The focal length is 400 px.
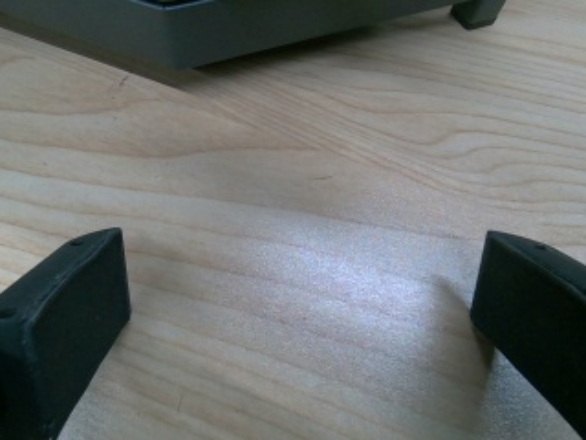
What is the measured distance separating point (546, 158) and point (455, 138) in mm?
38

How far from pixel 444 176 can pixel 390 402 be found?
0.293 ft

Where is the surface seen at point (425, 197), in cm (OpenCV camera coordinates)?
(5.1, -0.9, 15.9)

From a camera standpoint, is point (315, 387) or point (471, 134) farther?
point (471, 134)

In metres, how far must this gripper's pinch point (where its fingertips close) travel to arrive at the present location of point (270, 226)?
0.036

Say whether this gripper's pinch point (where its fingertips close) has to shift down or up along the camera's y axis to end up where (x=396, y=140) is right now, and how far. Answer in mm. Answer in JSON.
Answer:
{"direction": "up", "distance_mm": 42}

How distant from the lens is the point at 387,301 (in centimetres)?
13.7

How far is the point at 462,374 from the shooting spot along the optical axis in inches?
5.04

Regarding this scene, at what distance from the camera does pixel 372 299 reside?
137 millimetres

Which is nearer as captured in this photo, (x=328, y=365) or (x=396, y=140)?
(x=328, y=365)

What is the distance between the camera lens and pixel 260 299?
0.439 feet

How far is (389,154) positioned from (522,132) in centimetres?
6.2

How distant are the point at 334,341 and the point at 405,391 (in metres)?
0.026

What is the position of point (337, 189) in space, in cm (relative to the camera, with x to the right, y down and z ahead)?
(1.7, -1.2, 15.7)

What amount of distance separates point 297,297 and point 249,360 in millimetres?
26

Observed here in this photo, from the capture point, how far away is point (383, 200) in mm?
157

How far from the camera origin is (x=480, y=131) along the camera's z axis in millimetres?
178

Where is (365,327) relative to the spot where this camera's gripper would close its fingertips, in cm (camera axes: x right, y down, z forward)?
(2.3, 2.7, 2.0)

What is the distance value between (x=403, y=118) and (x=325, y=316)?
0.096m

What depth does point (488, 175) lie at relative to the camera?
167 mm

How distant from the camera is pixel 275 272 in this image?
0.456ft

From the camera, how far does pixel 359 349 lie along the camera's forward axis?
0.129 meters

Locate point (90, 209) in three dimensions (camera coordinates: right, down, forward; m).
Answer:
(-0.076, -0.004, 0.144)
